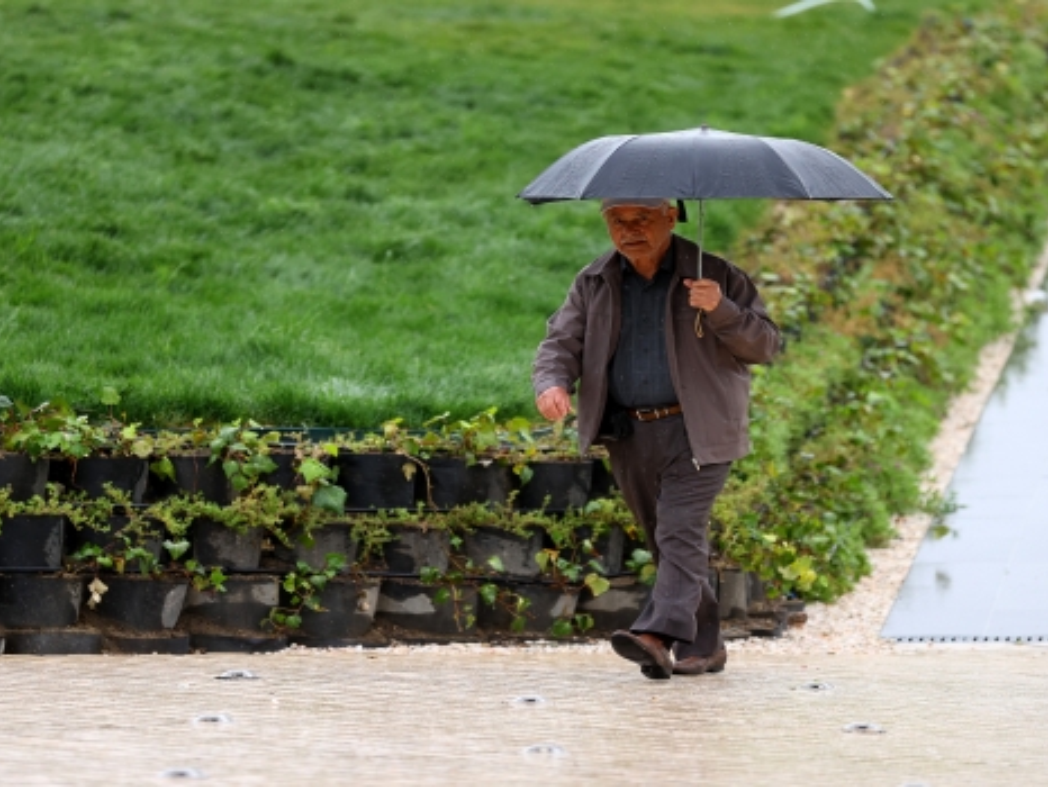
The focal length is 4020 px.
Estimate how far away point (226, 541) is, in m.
14.82
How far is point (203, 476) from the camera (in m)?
14.90
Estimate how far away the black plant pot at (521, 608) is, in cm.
1535.9
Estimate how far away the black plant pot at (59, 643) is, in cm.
1437.5
